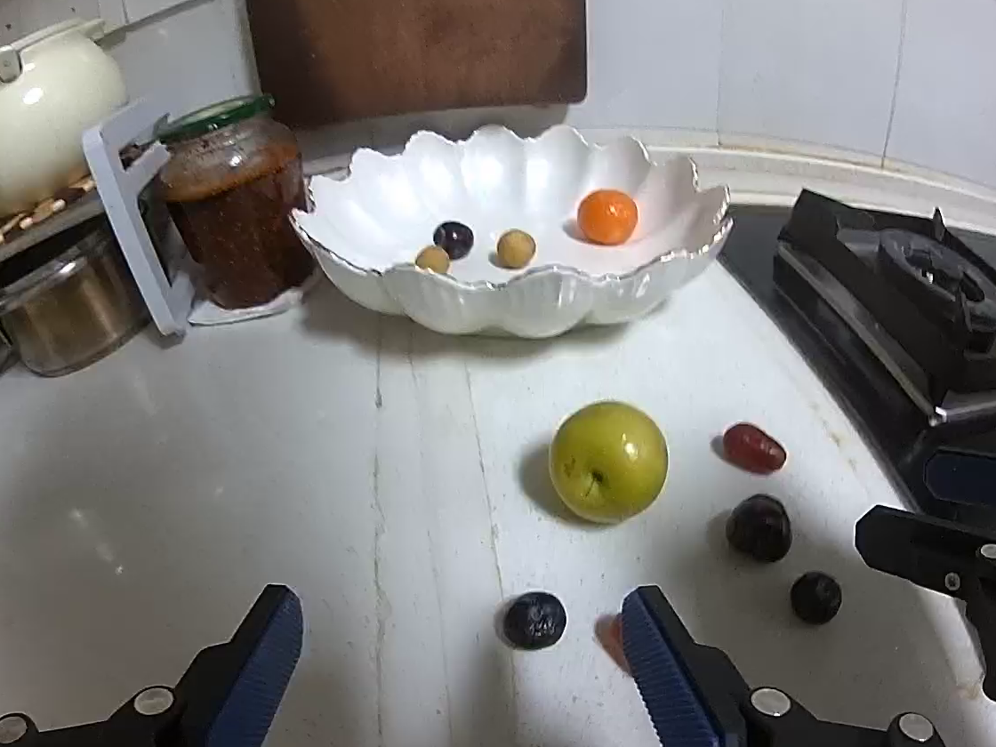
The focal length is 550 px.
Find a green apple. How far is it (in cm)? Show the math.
Pixel: (607, 450)
Opposite edges: (555, 488), (662, 434)
Apparent span = √((662 − 555)² + (488 − 434)²) = 120 px
True span ≈ 4.7 cm
Depth = focal length × true span / apparent span = 550 × 4.7 / 120 = 21.5 cm
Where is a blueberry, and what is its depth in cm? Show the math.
Pixel: (534, 622)
Opposite edges: (503, 620), (566, 620)
Apparent span = 566 − 503 = 63 px
True span ≈ 2.2 cm
Depth = focal length × true span / apparent span = 550 × 2.2 / 63 = 19.2 cm
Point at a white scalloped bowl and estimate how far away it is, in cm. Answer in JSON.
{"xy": [365, 225], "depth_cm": 37.7}
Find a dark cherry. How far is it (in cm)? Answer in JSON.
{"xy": [760, 530], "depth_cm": 19.1}
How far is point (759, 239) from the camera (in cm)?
38.4
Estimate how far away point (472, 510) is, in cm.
23.5
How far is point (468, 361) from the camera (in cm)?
30.4
